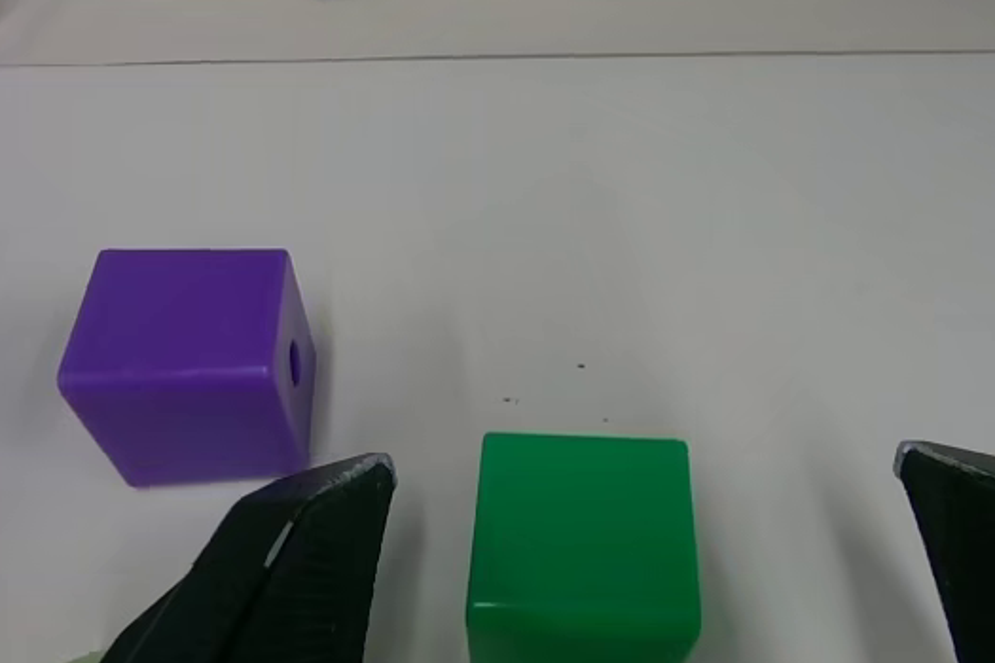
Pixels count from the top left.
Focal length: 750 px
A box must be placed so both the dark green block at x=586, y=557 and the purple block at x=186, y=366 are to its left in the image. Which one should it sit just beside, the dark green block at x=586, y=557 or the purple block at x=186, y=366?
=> the dark green block
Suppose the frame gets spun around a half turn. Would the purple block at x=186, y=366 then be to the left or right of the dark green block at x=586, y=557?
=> right
